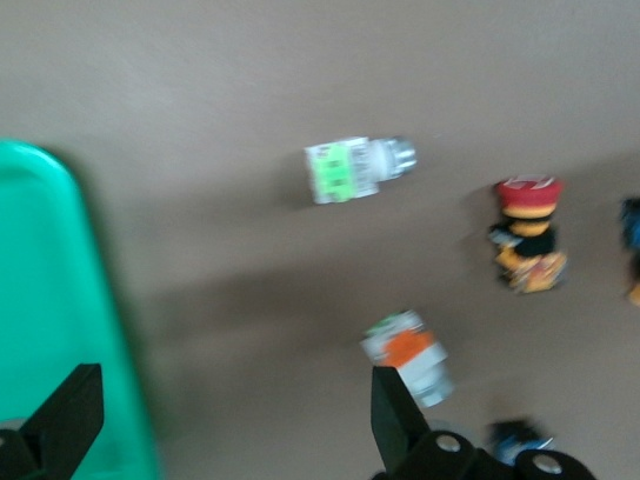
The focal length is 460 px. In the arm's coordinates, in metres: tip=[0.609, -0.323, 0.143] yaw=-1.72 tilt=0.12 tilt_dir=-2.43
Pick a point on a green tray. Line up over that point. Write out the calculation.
Green tray: at (0, 298)
Going straight down, the gripper lands at: (231, 258)
Gap right in the image ≈ -0.153 m
Gap up in the image ≈ -0.019 m
Image right, in the arm's axes = (cos(yaw), sin(yaw)) = (cos(-1.72), sin(-1.72)) = (-0.149, -0.989)
Image up, in the arm's axes = (-sin(yaw), cos(yaw)) = (0.989, -0.149)
Move = gap right × image right + gap up × image up = -0.153 × (-0.149, -0.989) + (-0.019) × (0.989, -0.149) = (0.004, 0.154) m
Target = tip + move = (0.609, -0.323) + (0.004, 0.154) = (0.613, -0.169) m
Distance to move = √(0.004² + 0.154²) = 0.154 m
Lined up to begin with (within 0.02 m)? 0.154 ≥ 0.02, so no
